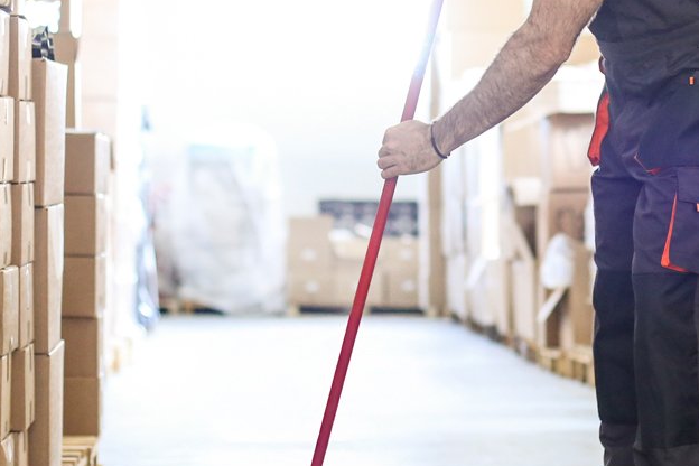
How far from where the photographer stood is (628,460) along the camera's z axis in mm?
3504

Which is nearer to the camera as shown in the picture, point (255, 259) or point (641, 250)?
point (641, 250)

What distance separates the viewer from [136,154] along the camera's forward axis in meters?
11.2

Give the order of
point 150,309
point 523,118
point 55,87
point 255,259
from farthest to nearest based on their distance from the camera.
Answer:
point 255,259 → point 150,309 → point 523,118 → point 55,87

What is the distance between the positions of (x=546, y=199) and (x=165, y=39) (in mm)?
9198

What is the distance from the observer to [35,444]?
4034mm

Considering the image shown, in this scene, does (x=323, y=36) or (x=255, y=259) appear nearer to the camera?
(x=255, y=259)

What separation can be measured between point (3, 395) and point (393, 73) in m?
14.4

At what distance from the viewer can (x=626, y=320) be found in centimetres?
350

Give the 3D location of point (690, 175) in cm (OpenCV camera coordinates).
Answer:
(68, -11, 320)

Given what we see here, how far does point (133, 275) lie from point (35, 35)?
245 inches

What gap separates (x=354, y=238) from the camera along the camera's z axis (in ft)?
53.0

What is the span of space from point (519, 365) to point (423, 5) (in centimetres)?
853

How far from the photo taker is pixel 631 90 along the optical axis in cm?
332

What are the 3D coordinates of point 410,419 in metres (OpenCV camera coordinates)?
(0.26, 0.79, 6.96)

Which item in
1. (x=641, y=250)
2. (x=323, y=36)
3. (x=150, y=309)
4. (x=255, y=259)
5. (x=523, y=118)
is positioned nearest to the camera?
(x=641, y=250)

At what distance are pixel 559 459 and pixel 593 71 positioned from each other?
12.9ft

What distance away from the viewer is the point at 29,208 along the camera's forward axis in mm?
3851

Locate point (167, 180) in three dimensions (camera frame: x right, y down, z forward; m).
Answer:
(-1.61, -0.47, 14.57)

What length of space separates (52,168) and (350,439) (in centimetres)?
241

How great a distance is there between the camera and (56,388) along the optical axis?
13.9 feet

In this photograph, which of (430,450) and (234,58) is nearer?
(430,450)

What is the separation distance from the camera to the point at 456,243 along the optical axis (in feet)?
45.9
